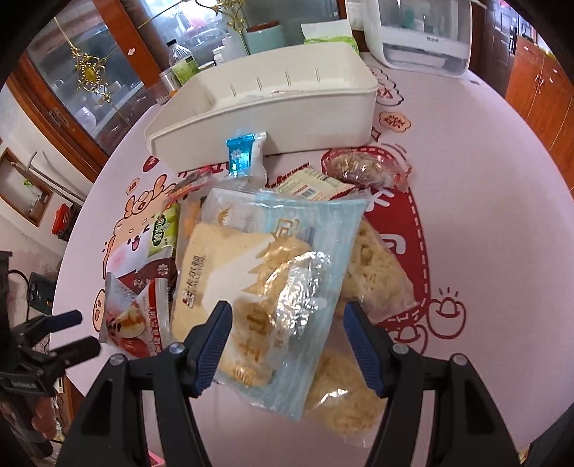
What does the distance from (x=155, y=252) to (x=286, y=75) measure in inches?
15.29

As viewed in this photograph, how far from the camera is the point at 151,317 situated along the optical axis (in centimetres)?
16.8

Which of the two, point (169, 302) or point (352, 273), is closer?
point (352, 273)

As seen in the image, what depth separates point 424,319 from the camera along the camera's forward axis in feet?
0.491

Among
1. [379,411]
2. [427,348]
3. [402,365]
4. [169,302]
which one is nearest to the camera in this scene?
[402,365]

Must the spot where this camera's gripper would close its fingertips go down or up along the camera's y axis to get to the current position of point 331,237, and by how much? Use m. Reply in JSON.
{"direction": "up", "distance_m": 0.041}

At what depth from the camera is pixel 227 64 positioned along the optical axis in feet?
1.009

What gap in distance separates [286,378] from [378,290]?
0.284 feet

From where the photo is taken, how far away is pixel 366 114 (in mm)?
189

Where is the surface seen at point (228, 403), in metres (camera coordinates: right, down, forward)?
(-0.053, 0.140, 0.155)

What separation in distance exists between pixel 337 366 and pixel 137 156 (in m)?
0.551

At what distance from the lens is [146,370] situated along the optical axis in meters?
0.062

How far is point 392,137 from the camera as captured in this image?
0.782 ft

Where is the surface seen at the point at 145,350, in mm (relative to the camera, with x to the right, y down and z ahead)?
(-134, 98, 158)

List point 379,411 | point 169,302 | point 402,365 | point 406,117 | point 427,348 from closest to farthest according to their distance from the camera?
point 402,365 < point 379,411 < point 427,348 < point 169,302 < point 406,117

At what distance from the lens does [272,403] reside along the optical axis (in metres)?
0.113

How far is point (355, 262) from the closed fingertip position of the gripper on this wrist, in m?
0.060

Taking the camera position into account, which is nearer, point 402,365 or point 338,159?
point 402,365

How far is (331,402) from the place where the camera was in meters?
0.114

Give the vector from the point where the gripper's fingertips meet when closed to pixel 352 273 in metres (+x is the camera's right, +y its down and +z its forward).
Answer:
(0.045, -0.018, 0.021)

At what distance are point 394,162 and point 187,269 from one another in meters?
0.241

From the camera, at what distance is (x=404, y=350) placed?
71 millimetres

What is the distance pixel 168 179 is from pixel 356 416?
37.7cm

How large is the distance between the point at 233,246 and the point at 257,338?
59 millimetres

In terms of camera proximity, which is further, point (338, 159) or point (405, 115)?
point (405, 115)

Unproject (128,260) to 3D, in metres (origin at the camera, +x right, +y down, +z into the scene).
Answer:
(-0.227, 0.018, 0.253)

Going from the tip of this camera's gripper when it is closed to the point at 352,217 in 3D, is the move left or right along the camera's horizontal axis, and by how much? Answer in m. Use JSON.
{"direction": "right", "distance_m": 0.034}
